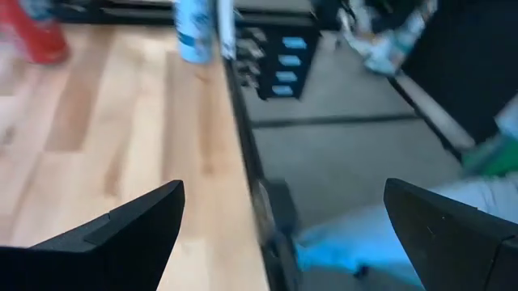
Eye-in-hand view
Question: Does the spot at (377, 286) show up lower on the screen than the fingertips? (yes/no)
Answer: yes

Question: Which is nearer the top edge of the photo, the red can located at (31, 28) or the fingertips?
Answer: the red can located at (31, 28)

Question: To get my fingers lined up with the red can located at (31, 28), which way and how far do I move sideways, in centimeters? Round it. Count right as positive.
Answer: -32

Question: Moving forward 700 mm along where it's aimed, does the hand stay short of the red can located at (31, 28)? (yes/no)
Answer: no

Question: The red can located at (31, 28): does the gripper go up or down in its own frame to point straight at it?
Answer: up

